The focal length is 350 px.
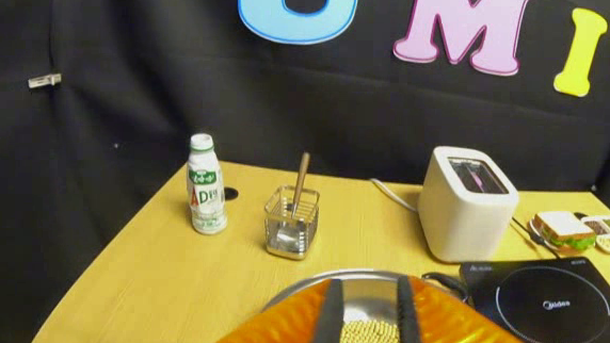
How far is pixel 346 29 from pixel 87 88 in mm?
721

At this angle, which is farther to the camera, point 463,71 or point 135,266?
point 463,71

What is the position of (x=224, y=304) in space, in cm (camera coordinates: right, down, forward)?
(-12.4, 21.8, 45.4)

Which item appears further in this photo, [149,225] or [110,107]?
[110,107]

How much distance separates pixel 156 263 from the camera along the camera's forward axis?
0.505 meters

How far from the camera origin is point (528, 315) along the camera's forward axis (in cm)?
36.0

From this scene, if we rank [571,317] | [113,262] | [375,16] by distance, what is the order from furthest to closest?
[375,16]
[113,262]
[571,317]

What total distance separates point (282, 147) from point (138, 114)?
0.406 m

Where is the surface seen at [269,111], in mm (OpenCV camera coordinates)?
(-94, -171, 859)

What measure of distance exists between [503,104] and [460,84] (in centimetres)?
15.0

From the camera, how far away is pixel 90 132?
2.697ft

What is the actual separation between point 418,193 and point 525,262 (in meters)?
0.355

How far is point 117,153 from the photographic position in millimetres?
880

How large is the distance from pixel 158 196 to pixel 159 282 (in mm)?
262

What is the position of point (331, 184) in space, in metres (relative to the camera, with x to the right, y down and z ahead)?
(0.060, 0.036, 0.807)

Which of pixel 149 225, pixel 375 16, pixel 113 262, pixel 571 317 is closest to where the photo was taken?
pixel 571 317

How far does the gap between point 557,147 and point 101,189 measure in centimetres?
136.2

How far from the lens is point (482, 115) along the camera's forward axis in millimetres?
810

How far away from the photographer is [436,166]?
1.956 feet

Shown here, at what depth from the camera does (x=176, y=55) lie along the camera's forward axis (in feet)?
2.533

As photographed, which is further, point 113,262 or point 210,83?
point 210,83

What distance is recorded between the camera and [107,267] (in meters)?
0.468

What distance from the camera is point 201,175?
0.546 metres
